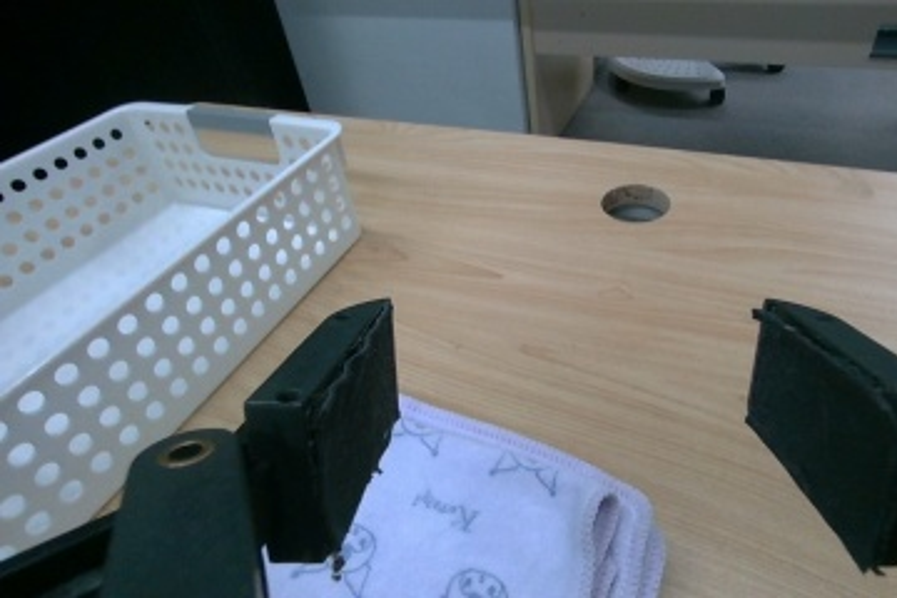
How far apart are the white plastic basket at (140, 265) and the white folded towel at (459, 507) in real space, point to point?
33.1 centimeters

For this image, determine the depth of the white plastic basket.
39.2 centimeters

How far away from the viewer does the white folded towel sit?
20.9 centimeters

